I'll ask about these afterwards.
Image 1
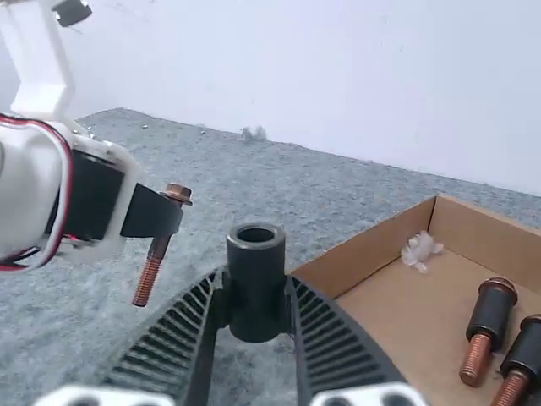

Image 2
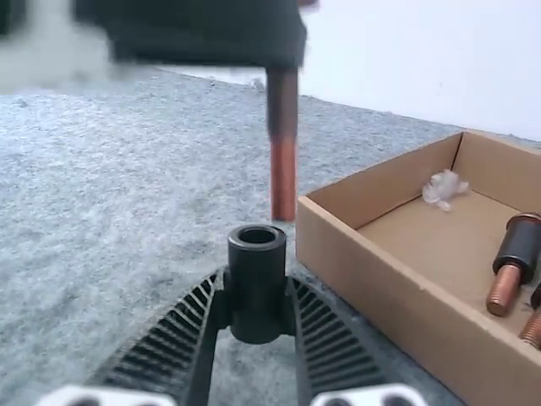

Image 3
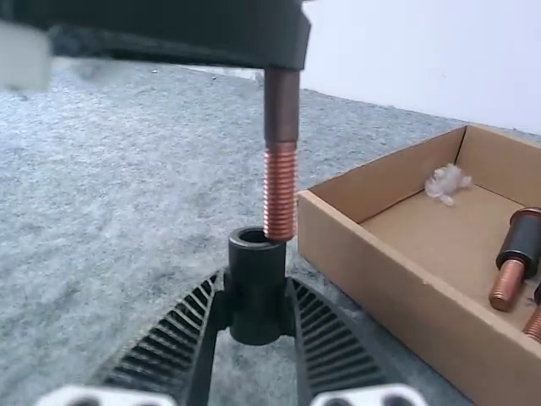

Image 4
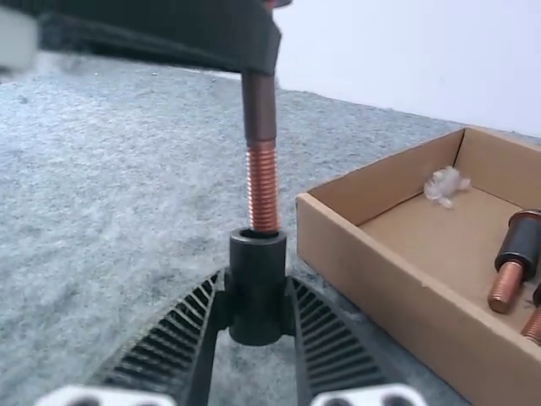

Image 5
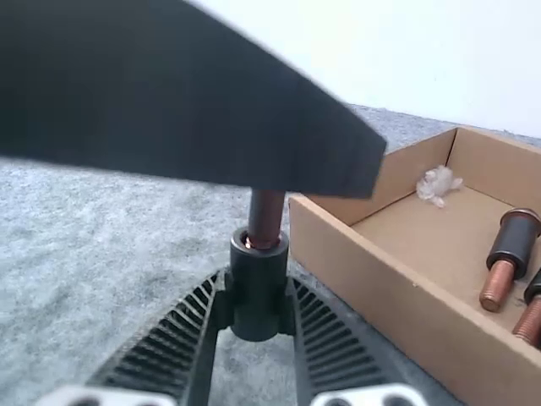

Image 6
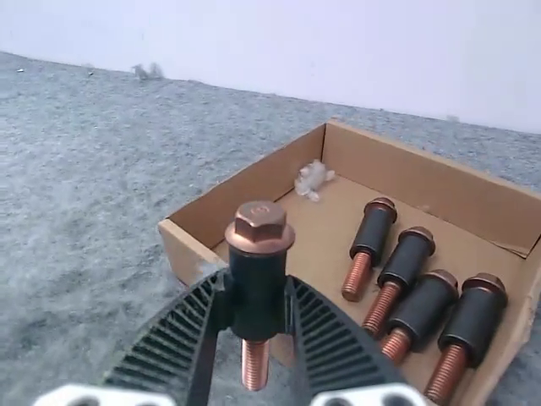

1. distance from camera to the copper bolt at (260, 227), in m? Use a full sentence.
Looking through the camera, the copper bolt at (260, 227) is about 0.102 metres away.
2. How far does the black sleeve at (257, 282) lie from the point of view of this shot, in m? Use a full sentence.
Seen from the camera, the black sleeve at (257, 282) lies at a depth of 0.109 metres.
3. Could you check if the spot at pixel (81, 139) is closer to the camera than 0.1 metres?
no
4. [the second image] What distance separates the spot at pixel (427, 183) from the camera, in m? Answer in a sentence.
The camera's distance to the spot at pixel (427, 183) comes out to 0.257 metres.
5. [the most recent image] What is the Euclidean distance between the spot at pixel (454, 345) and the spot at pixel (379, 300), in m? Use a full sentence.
The spot at pixel (454, 345) and the spot at pixel (379, 300) sit about 0.037 metres from each other.
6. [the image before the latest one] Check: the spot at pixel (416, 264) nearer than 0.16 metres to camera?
no
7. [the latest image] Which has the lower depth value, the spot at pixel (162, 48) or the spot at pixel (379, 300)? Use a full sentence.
Measured from the camera, the closer of the spot at pixel (162, 48) and the spot at pixel (379, 300) is the spot at pixel (379, 300).
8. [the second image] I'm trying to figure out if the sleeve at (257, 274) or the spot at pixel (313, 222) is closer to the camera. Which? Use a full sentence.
For the sleeve at (257, 274) versus the spot at pixel (313, 222), closer to the camera is the sleeve at (257, 274).
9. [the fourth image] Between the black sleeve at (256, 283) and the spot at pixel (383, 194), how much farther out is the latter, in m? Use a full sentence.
The distance from the camera to the spot at pixel (383, 194) exceeds that to the black sleeve at (256, 283) by 0.122 metres.
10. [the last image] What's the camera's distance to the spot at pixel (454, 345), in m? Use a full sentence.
The estimated depth of the spot at pixel (454, 345) from the camera is 0.167 metres.
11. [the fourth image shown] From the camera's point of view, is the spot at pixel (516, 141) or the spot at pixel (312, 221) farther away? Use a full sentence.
Of the spot at pixel (312, 221) and the spot at pixel (516, 141), the one with the larger depth is the spot at pixel (516, 141).
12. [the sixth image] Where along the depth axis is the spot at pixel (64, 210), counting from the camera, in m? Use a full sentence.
The estimated depth of the spot at pixel (64, 210) from the camera is 0.259 metres.
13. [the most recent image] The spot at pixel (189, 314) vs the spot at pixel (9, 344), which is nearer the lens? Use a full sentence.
Depth-wise, of the spot at pixel (189, 314) and the spot at pixel (9, 344), the nearer is the spot at pixel (189, 314).
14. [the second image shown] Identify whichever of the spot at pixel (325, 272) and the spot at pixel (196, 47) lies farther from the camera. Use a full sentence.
As for the spot at pixel (325, 272) and the spot at pixel (196, 47), the farther away is the spot at pixel (325, 272).
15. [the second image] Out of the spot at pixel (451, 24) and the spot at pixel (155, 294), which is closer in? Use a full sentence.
The nearer to the camera, of the spot at pixel (451, 24) and the spot at pixel (155, 294), is the spot at pixel (155, 294).
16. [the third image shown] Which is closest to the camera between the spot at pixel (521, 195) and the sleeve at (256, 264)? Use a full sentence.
Between the sleeve at (256, 264) and the spot at pixel (521, 195), the nearer to the camera turns out to be the sleeve at (256, 264).
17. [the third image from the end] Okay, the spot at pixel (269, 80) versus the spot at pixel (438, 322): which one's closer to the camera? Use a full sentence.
Out of the spot at pixel (269, 80) and the spot at pixel (438, 322), closest to the camera is the spot at pixel (269, 80).
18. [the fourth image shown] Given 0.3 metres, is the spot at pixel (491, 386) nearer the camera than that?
yes
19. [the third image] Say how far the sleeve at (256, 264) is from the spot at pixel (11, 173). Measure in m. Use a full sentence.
Measured in 3D, the distance from the sleeve at (256, 264) to the spot at pixel (11, 173) is 0.259 metres.
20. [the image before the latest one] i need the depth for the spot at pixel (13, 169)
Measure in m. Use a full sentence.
The picture puts the spot at pixel (13, 169) at a depth of 0.291 metres.
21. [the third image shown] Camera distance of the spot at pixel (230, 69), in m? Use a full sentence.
The camera sees the spot at pixel (230, 69) at a depth of 0.552 metres.
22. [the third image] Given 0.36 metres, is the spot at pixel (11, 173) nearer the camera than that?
yes
